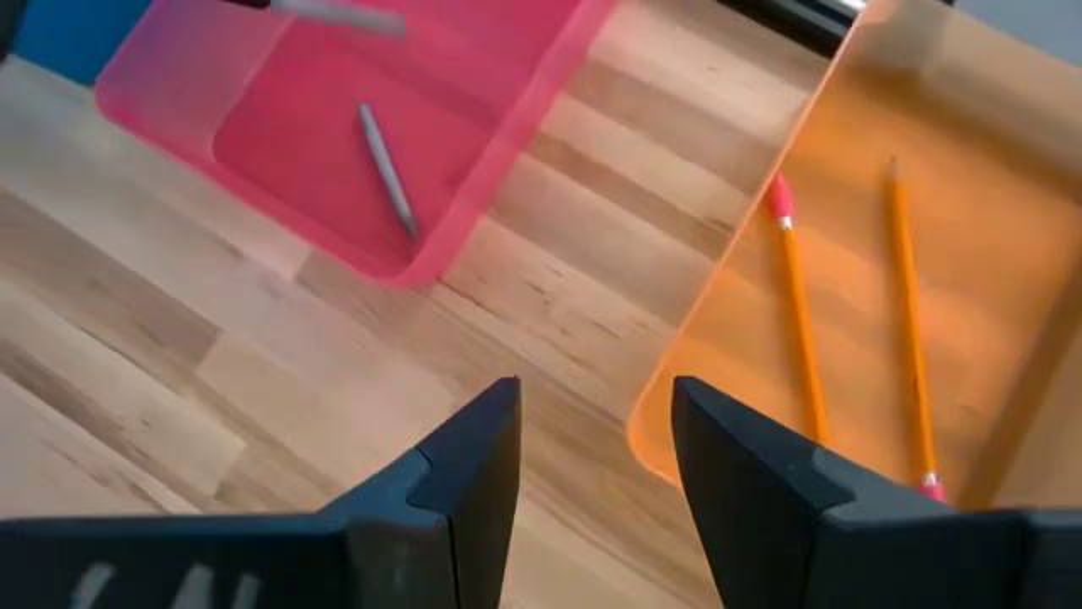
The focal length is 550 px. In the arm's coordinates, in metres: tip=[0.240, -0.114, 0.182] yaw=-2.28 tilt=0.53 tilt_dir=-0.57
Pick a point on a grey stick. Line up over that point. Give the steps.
Grey stick: pixel (374, 134)
Spot straight below the gripper: (601, 398)
Error right in the image ≈ -0.130 m
Error up in the image ≈ 0.152 m
Image right, in the arm's axes = (cos(yaw), sin(yaw)) = (cos(-2.28), sin(-2.28)) = (-0.651, -0.759)
Image up, in the arm's axes = (-sin(yaw), cos(yaw)) = (0.759, -0.651)
Move = error right · image right + error up · image up = -0.130 · (-0.651, -0.759) + 0.152 · (0.759, -0.651) = (0.200, 0.000) m
Target = tip + move = (0.240, -0.114) + (0.200, 0.000) = (0.440, -0.114) m
Length of the move = √(0.200² + 0.000²) = 0.200 m
Lined up already (within 0.02 m)? 0.200 ≥ 0.02, so no
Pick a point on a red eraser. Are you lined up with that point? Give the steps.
Red eraser: pixel (783, 203)
Spot straight below the gripper: (601, 398)
Error right in the image ≈ 0.104 m
Error up in the image ≈ 0.108 m
Image right, in the arm's axes = (cos(yaw), sin(yaw)) = (cos(-2.28), sin(-2.28)) = (-0.651, -0.759)
Image up, in the arm's axes = (-sin(yaw), cos(yaw)) = (0.759, -0.651)
Move = error right · image right + error up · image up = 0.104 · (-0.651, -0.759) + 0.108 · (0.759, -0.651) = (0.014, -0.149) m
Target = tip + move = (0.240, -0.114) + (0.014, -0.149) = (0.254, -0.263) m
Length of the move = √(0.014² + (-0.149)²) = 0.150 m
Lined up (within 0.02 m)? 0.150 ≥ 0.02, so no
